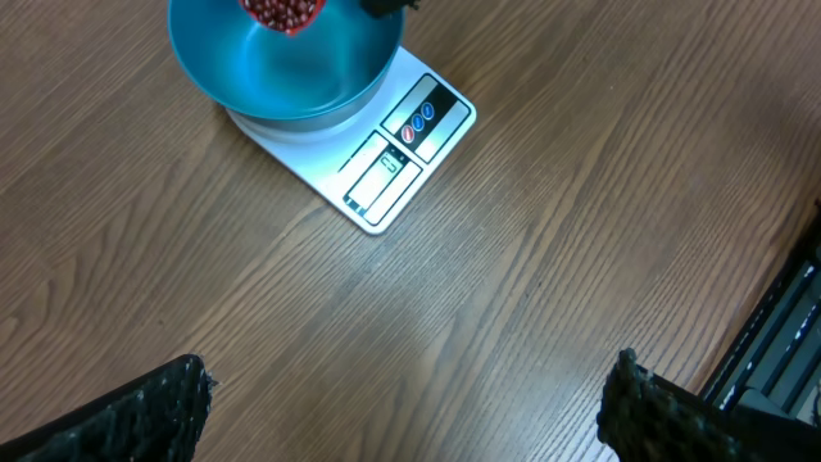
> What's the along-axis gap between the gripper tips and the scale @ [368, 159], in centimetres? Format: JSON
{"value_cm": 28.3}
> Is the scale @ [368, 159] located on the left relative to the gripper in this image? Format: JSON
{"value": true}
